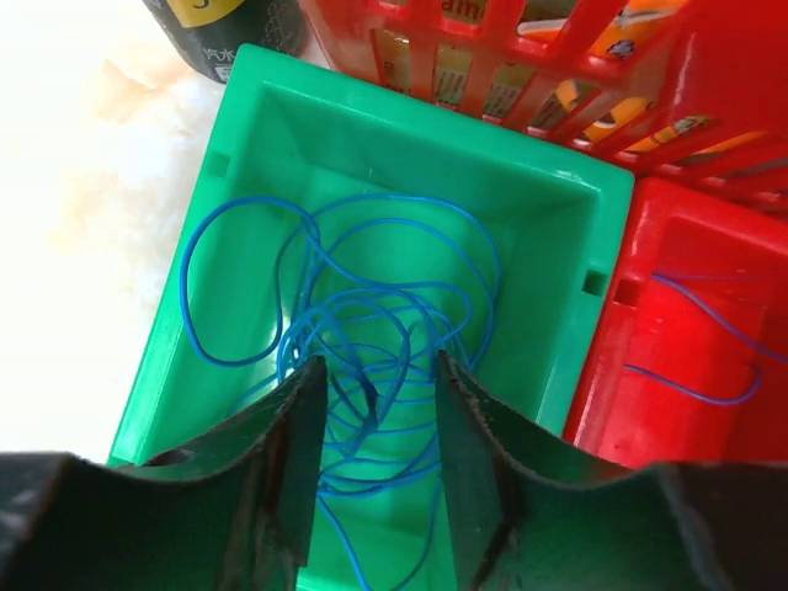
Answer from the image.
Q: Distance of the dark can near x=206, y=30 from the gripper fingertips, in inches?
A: Approx. 5.0 in.
